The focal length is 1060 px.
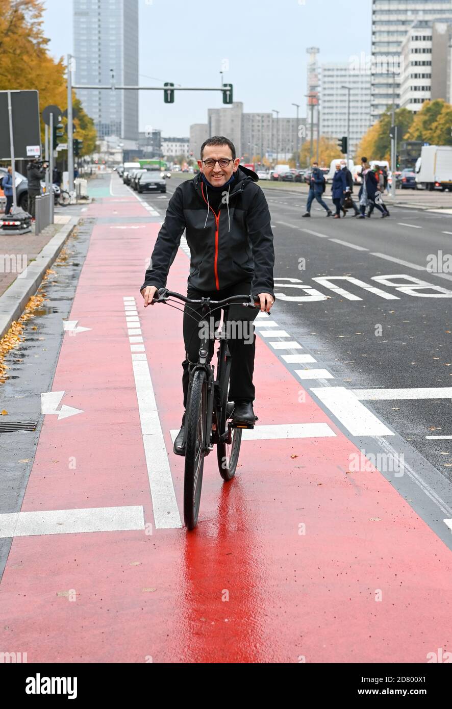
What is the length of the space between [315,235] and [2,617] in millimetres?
22469

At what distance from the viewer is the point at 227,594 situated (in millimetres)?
4227

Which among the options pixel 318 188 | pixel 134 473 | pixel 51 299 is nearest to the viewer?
pixel 134 473

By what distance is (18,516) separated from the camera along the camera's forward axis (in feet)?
17.1

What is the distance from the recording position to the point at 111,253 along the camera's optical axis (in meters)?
21.5

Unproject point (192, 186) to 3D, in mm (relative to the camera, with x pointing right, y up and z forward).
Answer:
(-165, 829, 5254)

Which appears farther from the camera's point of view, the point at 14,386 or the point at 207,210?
the point at 14,386

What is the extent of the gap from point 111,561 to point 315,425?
267cm

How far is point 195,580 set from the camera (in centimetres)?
438

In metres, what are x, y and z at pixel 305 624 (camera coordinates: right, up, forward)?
(0.29, -1.00, 3.93)

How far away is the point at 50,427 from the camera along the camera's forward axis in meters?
7.04

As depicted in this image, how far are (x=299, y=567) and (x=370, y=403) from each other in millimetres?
3175

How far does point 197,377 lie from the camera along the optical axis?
495 cm

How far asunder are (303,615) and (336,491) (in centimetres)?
165

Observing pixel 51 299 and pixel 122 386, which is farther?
pixel 51 299

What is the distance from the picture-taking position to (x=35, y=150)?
75.8ft

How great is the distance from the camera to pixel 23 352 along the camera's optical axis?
10055mm

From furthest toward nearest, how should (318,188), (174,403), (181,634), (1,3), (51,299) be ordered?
(1,3)
(318,188)
(51,299)
(174,403)
(181,634)

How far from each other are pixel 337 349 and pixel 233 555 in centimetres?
547

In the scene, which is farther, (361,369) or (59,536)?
(361,369)

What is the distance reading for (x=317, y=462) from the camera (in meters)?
6.12

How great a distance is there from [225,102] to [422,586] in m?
47.7

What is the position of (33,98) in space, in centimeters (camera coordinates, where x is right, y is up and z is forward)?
(-417, 556, 2303)
